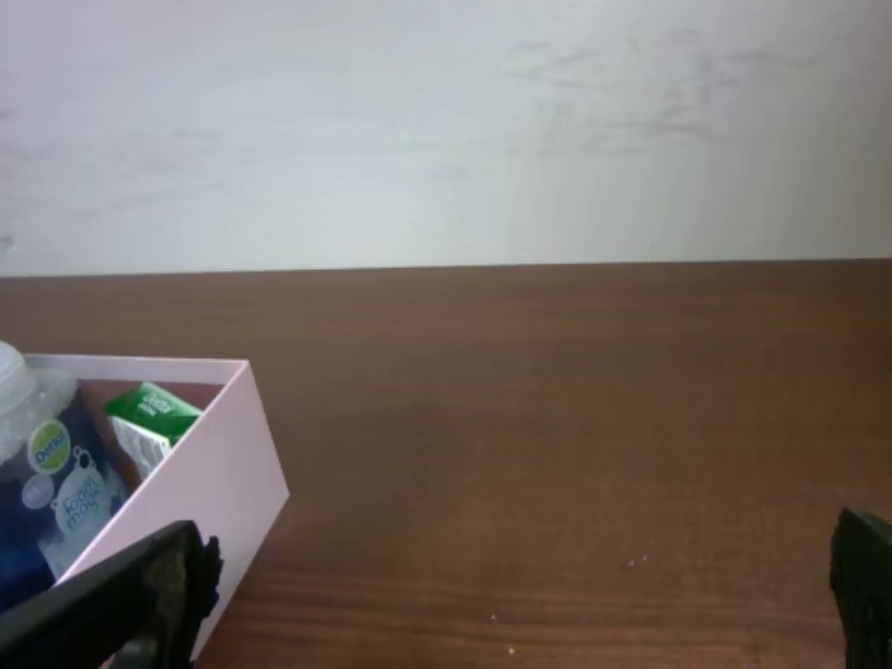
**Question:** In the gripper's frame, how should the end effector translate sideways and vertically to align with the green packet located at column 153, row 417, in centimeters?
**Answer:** Left by 15.7 cm and down by 7.7 cm.

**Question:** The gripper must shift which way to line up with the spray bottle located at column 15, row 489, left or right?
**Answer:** Left.

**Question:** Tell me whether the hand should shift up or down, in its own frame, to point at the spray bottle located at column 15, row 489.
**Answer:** Down.

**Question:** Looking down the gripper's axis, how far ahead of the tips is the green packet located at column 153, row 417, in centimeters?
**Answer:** Around 16.0 cm.

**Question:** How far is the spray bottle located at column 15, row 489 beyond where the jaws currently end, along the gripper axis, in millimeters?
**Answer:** Around 125 mm.

